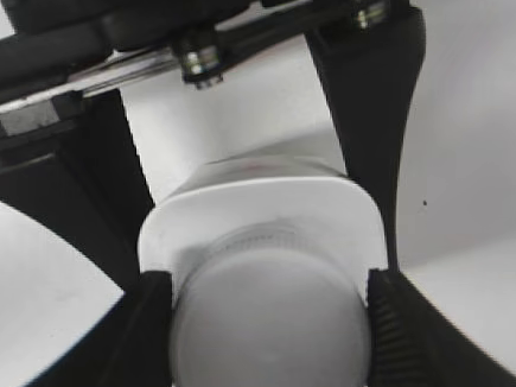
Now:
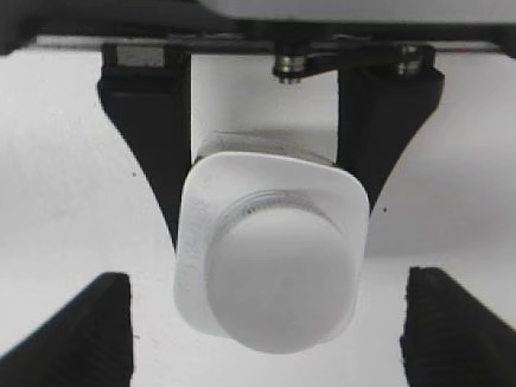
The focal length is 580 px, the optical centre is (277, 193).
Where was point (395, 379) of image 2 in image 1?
out of view
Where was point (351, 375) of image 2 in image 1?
out of view
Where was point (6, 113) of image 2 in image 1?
out of view
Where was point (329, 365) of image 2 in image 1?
out of view
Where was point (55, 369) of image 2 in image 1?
on the gripper
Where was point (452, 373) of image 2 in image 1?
on the gripper
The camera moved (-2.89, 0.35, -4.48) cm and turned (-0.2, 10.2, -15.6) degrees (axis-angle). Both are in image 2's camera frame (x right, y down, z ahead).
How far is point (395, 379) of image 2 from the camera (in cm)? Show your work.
Match in image 1: out of view, so can't triangulate
Depth by eye ~ 28.1 cm
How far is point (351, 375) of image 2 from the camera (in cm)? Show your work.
Match in image 1: out of view, so can't triangulate
Depth by eye ~ 27.9 cm
